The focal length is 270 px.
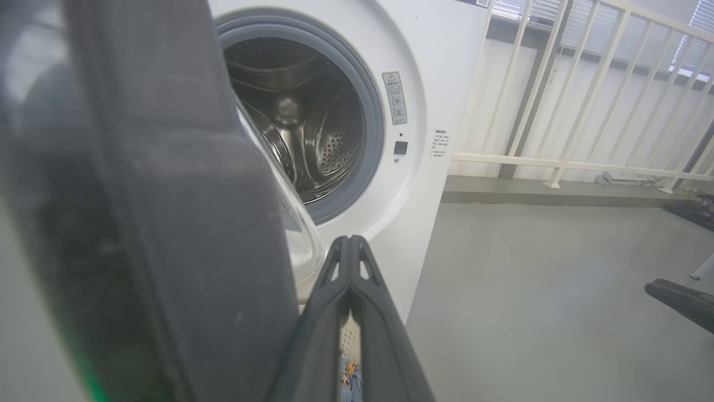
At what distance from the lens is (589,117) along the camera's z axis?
1282 mm

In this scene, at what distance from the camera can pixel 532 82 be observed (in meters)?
1.311

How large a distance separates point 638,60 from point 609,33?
226 millimetres

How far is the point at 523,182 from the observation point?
1.597 m

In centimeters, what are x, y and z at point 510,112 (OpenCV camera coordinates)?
(78.4, -41.2, 139.0)

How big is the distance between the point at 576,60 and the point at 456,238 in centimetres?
91.4

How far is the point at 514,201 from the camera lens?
1479 mm

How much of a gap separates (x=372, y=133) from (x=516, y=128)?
1.289 m

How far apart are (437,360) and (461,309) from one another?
0.626 ft

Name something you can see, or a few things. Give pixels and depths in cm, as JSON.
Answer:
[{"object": "white railing", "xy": [558, 111], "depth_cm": 127.7}]

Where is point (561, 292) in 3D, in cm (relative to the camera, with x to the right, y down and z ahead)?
(64.3, 31.0, 84.3)

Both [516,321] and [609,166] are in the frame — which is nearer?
[516,321]

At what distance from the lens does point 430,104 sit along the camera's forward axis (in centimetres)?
43.0

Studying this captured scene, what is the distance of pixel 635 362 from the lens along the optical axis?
0.629 m

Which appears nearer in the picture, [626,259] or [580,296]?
[580,296]

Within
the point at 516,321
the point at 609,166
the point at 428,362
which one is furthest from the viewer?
the point at 609,166

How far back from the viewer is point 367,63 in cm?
40.2

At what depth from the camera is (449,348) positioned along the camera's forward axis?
624 millimetres
